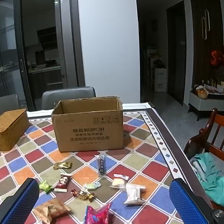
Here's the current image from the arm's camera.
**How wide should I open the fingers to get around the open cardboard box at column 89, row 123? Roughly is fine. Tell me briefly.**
Looks like 230 millimeters.

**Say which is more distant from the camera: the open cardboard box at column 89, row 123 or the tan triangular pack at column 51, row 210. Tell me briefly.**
The open cardboard box, it's more distant.

